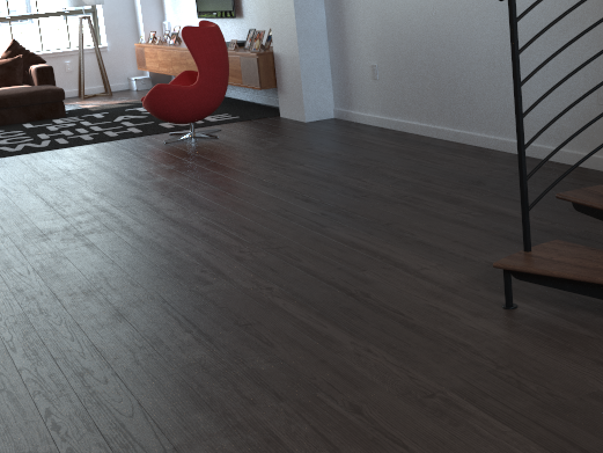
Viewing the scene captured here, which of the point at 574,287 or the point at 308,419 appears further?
the point at 574,287

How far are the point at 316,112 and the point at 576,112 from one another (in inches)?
139

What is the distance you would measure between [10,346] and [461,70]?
13.9 ft

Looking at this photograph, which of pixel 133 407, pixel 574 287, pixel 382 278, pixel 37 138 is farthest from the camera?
pixel 37 138

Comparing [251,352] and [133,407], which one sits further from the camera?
[251,352]

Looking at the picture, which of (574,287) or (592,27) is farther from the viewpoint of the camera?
(592,27)

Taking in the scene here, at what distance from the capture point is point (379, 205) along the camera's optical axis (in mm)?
5783

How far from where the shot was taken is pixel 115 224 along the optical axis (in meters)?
6.02

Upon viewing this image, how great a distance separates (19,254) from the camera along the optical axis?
18.2ft

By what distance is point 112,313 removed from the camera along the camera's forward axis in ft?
14.3

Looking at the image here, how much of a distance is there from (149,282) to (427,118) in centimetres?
369

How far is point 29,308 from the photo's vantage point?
456 cm

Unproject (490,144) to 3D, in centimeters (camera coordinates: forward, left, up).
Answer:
(712, -132, 57)

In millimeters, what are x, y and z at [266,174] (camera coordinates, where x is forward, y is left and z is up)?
(7046, 236, 359)

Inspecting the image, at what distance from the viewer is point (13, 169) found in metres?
8.34

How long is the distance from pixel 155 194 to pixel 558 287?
3.60 m

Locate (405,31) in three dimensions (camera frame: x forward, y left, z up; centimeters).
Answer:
(792, -81, 152)

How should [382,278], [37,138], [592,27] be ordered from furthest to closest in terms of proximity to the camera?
[37,138], [382,278], [592,27]

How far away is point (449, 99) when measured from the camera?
24.7ft

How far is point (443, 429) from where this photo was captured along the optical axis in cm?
297

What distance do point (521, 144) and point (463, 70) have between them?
11.6ft

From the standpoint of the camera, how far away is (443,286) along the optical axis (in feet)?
13.9

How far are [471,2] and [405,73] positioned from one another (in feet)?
3.81
